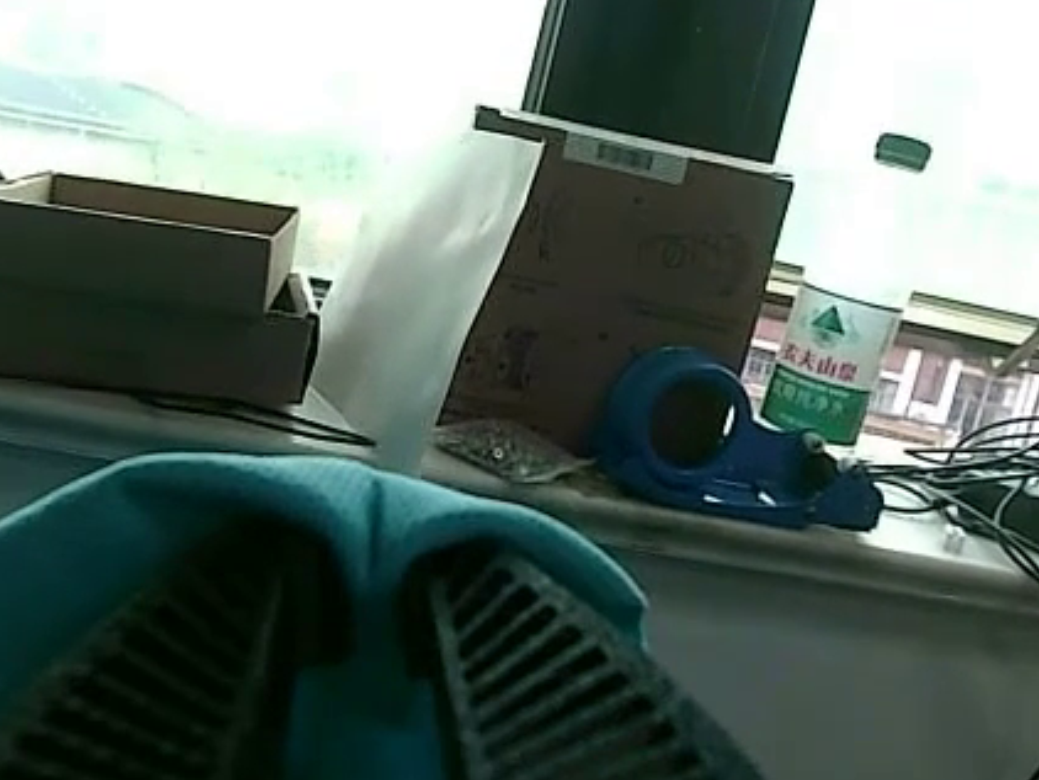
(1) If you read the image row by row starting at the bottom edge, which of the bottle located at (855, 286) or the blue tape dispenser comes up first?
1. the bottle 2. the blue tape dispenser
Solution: 2. the blue tape dispenser
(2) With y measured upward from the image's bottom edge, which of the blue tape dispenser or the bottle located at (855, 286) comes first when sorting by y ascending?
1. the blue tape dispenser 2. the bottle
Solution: 1. the blue tape dispenser
